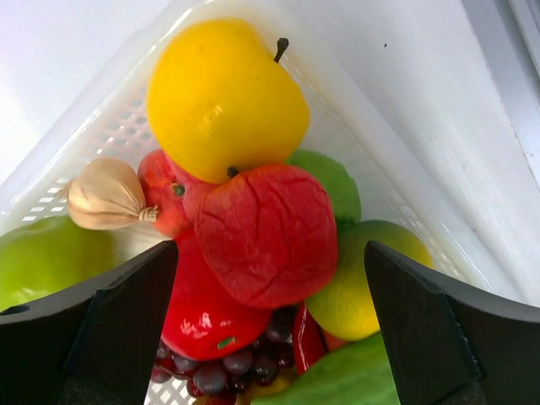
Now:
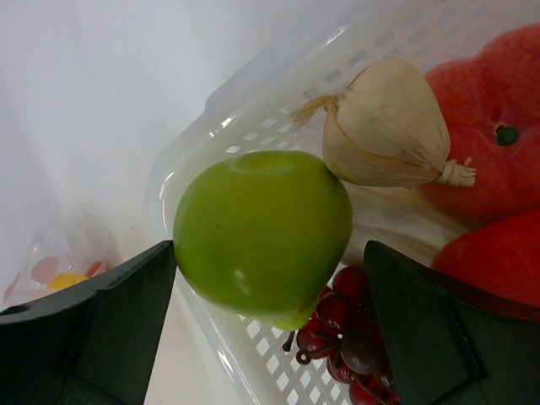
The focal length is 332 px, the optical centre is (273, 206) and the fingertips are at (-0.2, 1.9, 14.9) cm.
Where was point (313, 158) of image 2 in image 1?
[70, 218]
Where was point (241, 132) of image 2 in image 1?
[28, 207]
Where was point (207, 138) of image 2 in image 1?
[2, 215]
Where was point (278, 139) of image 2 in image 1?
[62, 207]
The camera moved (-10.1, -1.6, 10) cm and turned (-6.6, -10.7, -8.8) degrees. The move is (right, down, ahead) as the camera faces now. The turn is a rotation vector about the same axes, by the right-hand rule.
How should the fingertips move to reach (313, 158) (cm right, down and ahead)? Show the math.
In image 1: (70, 218)
Lens distortion: small
Without the rotation = (70, 218) rotated by (6.6, 10.7, 8.8) degrees = (149, 156)
Parallax in x = 149 - 313 = -164 px
Pixels from centre = 149 - 273 = -124 px
Depth = (focal length · move right - pixels from centre · move ahead) / parallax = (332 · (-10.1) - (-124) · 10) / (-164) = (-3353.2 - (-1240)) / (-164) = -2113.2 / (-164) = 12.9 cm
Right of the camera = (x - centre x) · depth / focal length = (313 - 273) · 12.9 / 332 = 1.6 cm
Down from the camera = (y - centre y) · depth / focal length = (158 - 206) · 12.9 / 332 = -1.9 cm
Offset = (right, down, depth) - fingertips = (1.6, -1.9, 12.9) - (-0.2, 1.9, 14.9) = (1.8, -3.8, -2.0) cm
Between the fingers? no
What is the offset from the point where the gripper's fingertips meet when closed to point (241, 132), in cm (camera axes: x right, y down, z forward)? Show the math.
In image 1: (28, 207)
Lens distortion: small
Without the rotation = (28, 207) rotated by (6.6, 10.7, 8.8) degrees = (116, 141)
Parallax in x = 116 - 241 = -125 px
Pixels from centre = 116 - 273 = -157 px
Depth = (focal length · move right - pixels from centre · move ahead) / parallax = (332 · (-10.1) - (-157) · 10) / (-125) = (-3353.2 - (-1570)) / (-125) = -1783.2 / (-125) = 14.3 cm
Right of the camera = (x - centre x) · depth / focal length = (241 - 273) · 14.3 / 332 = -1.4 cm
Down from the camera = (y - centre y) · depth / focal length = (132 - 206) · 14.3 / 332 = -3.2 cm
Offset = (right, down, depth) - fingertips = (-1.4, -3.2, 14.3) - (-0.2, 1.9, 14.9) = (-1.2, -5.1, -0.6) cm
Between the fingers? no
